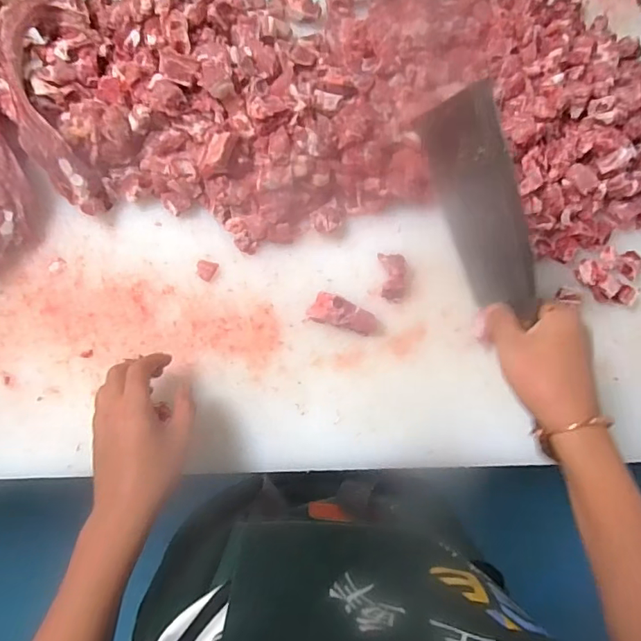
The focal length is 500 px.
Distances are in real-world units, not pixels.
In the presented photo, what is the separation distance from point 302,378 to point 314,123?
11.30 inches

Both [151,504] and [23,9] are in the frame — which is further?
[23,9]

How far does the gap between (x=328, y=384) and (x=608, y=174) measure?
0.423m

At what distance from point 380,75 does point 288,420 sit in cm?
40.4

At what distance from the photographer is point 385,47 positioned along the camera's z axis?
0.573 meters

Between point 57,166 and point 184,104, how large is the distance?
145mm

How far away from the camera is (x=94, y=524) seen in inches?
16.14

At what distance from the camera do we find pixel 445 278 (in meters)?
0.601

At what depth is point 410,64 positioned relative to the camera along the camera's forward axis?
0.581 metres

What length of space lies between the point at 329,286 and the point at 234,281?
0.110 meters

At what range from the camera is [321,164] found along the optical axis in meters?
0.552

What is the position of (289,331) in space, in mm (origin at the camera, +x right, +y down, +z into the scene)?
(-36, 13, 577)

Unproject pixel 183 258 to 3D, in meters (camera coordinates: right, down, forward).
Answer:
(-0.156, -0.071, 0.568)

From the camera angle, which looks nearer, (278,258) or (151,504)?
(151,504)

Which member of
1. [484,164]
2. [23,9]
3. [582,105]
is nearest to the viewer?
[484,164]

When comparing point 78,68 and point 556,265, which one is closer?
point 78,68

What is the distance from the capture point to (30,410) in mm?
527

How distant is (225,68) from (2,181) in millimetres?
258

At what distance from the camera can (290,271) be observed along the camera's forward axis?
583mm

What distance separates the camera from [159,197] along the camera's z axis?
55.7 cm

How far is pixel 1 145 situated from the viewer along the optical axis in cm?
50.9

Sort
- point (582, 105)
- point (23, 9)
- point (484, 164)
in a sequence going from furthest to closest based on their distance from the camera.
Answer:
1. point (582, 105)
2. point (23, 9)
3. point (484, 164)

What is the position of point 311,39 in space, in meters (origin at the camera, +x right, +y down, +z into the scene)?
(-0.011, -0.329, 0.578)
